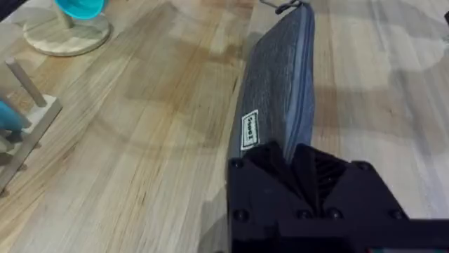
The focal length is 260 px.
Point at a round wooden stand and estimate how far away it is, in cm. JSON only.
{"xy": [61, 36], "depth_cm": 32.1}
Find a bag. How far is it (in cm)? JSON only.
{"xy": [271, 64], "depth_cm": 23.7}
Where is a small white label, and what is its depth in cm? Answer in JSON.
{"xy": [250, 124], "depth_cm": 23.4}
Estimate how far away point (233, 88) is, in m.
0.32
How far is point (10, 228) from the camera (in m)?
0.20
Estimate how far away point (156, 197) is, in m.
0.23
